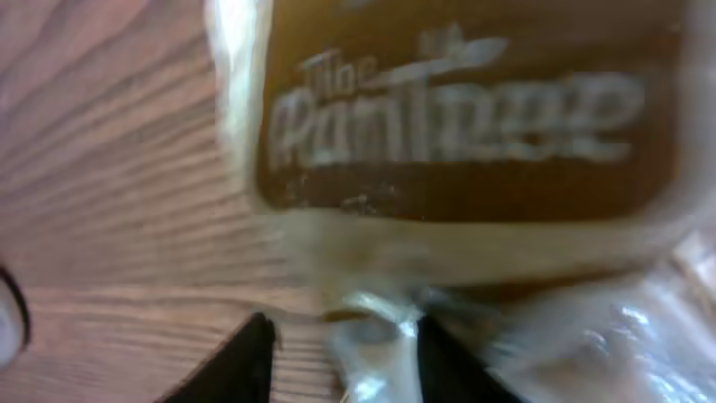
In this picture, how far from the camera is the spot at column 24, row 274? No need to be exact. 0.18 m
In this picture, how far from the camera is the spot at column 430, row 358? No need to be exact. 0.08 m
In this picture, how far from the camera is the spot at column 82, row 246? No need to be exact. 0.16 m
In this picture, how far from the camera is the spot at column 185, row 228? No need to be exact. 0.14 m
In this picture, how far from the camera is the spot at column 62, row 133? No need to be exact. 0.15 m
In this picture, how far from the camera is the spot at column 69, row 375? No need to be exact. 0.19 m
